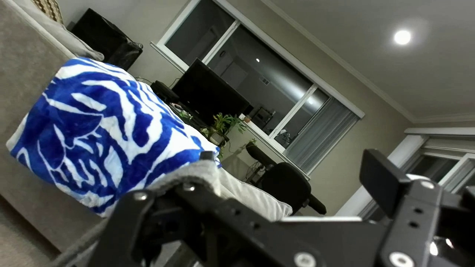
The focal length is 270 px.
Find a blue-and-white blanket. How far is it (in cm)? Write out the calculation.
Location: (101, 139)
Endpoints: (75, 198), (153, 92)
Apparent size = sqrt((153 - 75)^2 + (198 - 92)^2) = 132 px
Physical size: about 45.2 cm
Distance from the camera = focal length * physical size / apparent size = 270 * 45.2 / 132 = 92.5 cm
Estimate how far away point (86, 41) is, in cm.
340.0
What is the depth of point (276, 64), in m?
4.16
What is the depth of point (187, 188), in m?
0.11
